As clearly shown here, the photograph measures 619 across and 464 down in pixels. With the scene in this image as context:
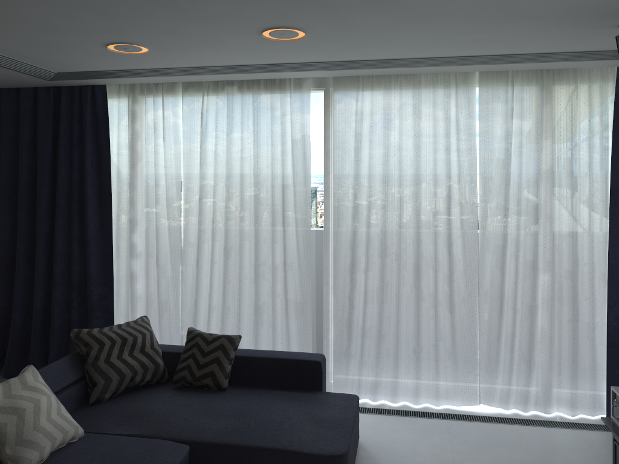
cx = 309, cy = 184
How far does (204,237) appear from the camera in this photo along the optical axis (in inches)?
176

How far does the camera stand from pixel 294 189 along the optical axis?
4318 millimetres

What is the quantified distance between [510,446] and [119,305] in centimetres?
323

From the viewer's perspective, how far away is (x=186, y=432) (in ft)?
9.77

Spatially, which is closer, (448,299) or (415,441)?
(415,441)

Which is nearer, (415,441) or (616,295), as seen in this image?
(415,441)

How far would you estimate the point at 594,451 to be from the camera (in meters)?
3.40

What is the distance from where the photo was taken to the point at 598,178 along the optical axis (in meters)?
3.93

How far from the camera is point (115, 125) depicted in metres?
4.65

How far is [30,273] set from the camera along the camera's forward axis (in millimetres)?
4713

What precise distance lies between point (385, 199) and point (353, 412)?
157cm

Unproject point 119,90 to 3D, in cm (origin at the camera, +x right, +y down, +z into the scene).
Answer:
(-163, -81, 461)

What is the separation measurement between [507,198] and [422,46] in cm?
139

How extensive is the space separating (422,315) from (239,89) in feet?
7.68

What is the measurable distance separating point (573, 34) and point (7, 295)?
4.86 m

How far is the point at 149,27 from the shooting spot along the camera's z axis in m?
2.90

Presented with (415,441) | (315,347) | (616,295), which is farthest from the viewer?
(315,347)

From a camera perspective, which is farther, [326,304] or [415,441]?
[326,304]

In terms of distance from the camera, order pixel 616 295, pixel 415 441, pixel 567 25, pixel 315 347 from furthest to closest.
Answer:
pixel 315 347 → pixel 616 295 → pixel 415 441 → pixel 567 25

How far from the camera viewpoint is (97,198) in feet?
15.1

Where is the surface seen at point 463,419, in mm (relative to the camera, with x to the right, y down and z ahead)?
(1138, 1741, 3951)

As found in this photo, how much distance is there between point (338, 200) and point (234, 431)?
1870mm

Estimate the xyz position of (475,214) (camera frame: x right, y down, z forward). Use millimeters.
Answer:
(1255, 230, 4037)
